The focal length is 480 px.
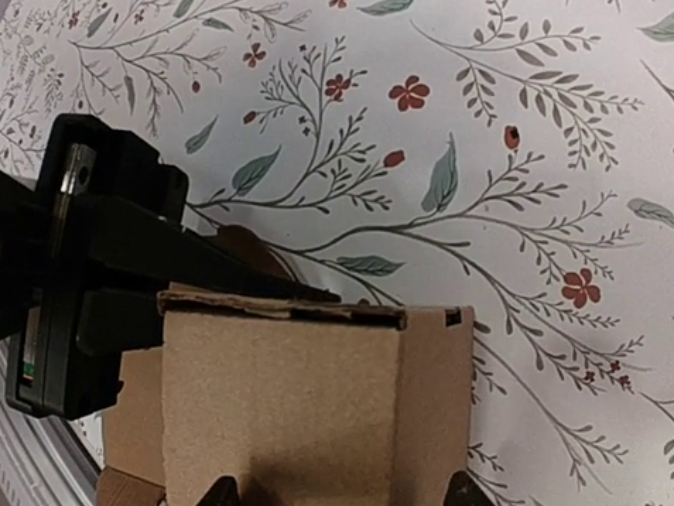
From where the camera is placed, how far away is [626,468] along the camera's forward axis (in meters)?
0.142

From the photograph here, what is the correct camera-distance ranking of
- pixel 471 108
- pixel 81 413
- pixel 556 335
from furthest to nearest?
1. pixel 471 108
2. pixel 556 335
3. pixel 81 413

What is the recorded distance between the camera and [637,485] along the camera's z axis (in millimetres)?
139

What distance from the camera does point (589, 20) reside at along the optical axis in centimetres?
16.1

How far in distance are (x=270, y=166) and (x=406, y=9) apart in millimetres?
98

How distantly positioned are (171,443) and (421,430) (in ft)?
0.192

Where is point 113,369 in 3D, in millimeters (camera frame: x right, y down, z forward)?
(-78, 41, 154)

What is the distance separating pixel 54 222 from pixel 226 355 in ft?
0.258

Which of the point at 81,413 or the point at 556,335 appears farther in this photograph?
the point at 556,335

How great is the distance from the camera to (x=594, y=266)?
15.6cm

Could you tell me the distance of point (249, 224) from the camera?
0.750 feet

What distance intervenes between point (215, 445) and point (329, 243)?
0.120 metres

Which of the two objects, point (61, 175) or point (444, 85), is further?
point (444, 85)

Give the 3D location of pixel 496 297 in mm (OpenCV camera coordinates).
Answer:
(59, 17, 172)

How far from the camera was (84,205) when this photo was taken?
0.429 ft

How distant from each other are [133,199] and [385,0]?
144mm

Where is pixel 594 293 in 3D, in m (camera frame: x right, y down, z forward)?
(0.092, 0.015, 0.155)

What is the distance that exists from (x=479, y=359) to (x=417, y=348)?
3.62 inches

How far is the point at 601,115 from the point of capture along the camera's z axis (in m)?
0.158

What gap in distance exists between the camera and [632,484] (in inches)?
5.51

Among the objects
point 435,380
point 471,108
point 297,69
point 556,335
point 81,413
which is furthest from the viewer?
point 297,69

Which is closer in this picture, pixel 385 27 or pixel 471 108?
pixel 471 108

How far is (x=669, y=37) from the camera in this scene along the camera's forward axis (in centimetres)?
14.5
